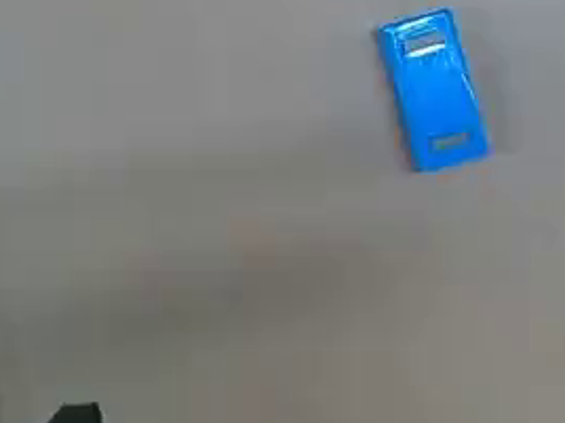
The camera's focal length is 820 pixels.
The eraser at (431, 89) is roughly 5.6 centimetres across.
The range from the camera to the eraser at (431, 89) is 56.8 centimetres.
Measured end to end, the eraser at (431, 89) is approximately 10.9 centimetres.
